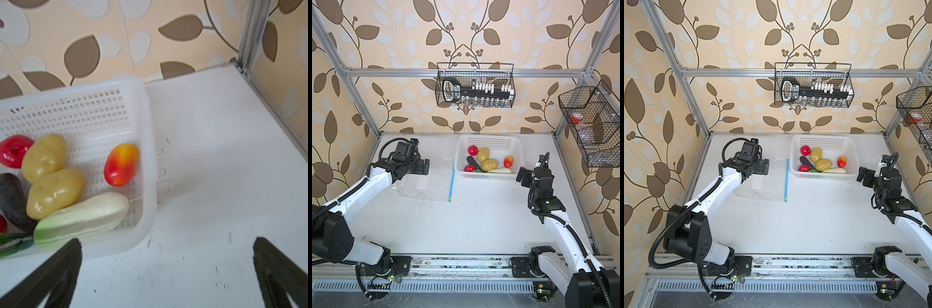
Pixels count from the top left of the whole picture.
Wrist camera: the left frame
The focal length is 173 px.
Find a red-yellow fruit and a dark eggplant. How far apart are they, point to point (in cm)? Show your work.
Red-yellow fruit: at (121, 164), depth ≈ 27.8 cm
Dark eggplant: at (10, 201), depth ≈ 27.2 cm
Gap in the image plane ≈ 18.3 cm
Depth gap = 27.8 − 27.2 = 0.6 cm
Total distance = √(gap in the image plane² + depth gap²) = √(18.3² + 0.6²) = 18.3 cm
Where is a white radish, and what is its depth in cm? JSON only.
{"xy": [81, 220], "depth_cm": 23.6}
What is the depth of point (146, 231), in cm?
16.9
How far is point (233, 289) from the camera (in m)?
0.216
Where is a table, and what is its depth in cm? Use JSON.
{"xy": [235, 159], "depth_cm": 31.1}
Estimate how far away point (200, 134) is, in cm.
35.2
